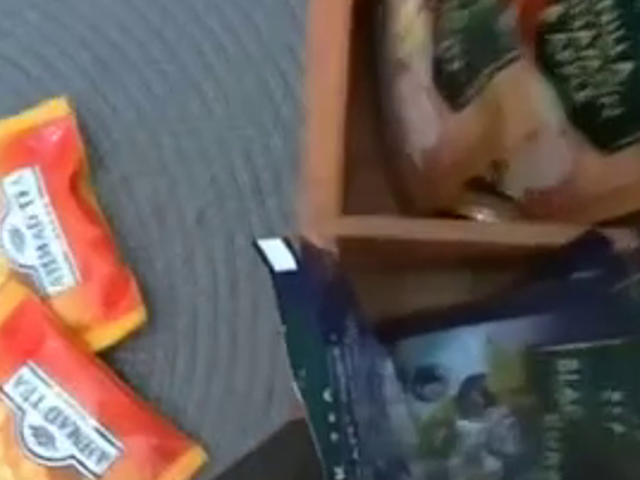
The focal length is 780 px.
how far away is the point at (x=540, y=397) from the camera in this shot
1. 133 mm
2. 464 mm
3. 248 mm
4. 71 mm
1
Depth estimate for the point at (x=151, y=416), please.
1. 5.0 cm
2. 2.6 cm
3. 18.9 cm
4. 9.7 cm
3
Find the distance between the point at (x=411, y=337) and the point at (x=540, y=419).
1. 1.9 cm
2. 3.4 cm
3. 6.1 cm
2
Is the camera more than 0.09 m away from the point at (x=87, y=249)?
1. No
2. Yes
2
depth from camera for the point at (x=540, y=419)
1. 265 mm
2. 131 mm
2
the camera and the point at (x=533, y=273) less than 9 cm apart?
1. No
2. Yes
1
